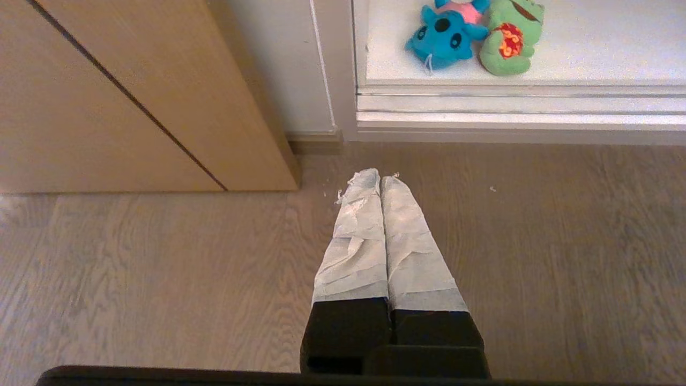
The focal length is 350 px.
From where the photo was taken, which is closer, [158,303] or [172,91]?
[172,91]

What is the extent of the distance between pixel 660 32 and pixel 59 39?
3.723 ft

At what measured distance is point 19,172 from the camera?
69.0 centimetres

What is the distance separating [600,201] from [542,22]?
0.413 meters

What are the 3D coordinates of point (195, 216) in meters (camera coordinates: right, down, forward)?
(-0.334, 0.043, 0.787)

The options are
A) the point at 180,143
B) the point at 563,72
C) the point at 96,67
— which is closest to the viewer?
the point at 96,67

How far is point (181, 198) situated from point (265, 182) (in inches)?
8.91

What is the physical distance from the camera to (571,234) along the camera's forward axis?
28.72 inches

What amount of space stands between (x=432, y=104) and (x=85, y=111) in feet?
2.107

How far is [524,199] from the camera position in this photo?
76.4 centimetres

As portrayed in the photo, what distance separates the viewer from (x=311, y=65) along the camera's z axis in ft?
1.895

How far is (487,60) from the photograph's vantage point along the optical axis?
0.747 m

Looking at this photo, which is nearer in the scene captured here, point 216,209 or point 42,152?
point 42,152

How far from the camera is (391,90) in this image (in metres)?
0.797

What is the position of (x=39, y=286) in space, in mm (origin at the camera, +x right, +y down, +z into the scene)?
(-658, 193, 748)

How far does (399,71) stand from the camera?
2.624 ft

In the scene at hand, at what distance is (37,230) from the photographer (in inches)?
31.33

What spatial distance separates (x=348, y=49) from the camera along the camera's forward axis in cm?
55.8

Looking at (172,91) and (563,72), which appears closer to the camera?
(172,91)

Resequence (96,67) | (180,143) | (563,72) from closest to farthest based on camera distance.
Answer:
(96,67) → (180,143) → (563,72)

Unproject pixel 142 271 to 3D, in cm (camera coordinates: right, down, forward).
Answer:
(-43.2, 16.0, 74.7)

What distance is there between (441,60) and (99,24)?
2.026ft

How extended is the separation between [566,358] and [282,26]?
2.502 ft
